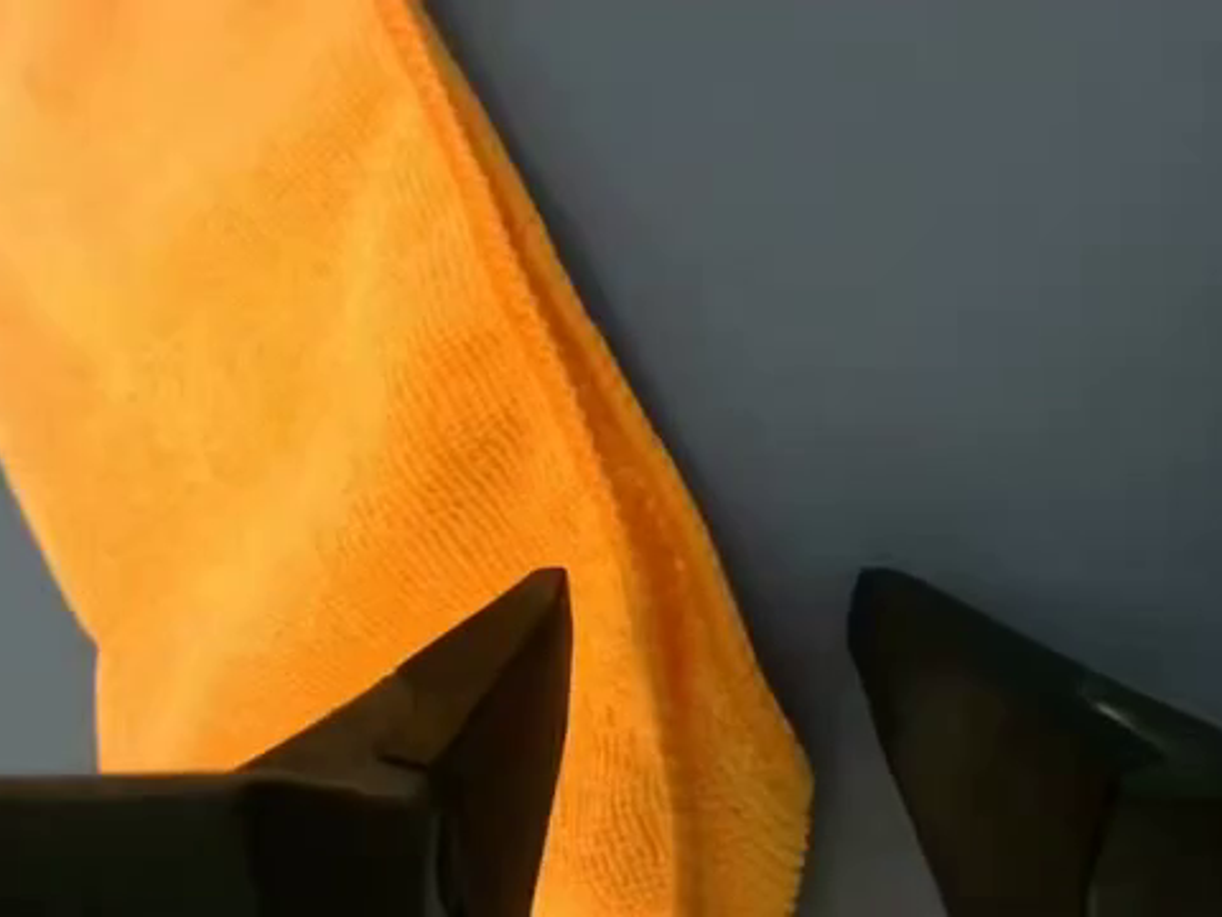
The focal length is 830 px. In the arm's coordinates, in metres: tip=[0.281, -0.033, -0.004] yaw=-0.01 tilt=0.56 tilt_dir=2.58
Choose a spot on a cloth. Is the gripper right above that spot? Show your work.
Cloth: pixel (316, 429)
Spot straight below the gripper: (716, 611)
Error right in the image ≈ -0.072 m
Error up in the image ≈ 0.024 m
Image right, in the arm's axes = (cos(yaw), sin(yaw)) = (cos(-0.01), sin(-0.01)) = (1.000, -0.010)
Image up, in the arm's axes = (-sin(yaw), cos(yaw)) = (0.010, 1.000)
Move = error right × image right + error up × image up = -0.072 × (1.000, -0.010) + 0.024 × (0.010, 1.000) = (-0.072, 0.025) m
Goal = tip + move = (0.281, -0.033) + (-0.072, 0.025) = (0.209, -0.008) m
Length of the move = √((-0.072)² + 0.025²) = 0.076 m
Lined up (within 0.02 m)? 0.076 ≥ 0.02, so no
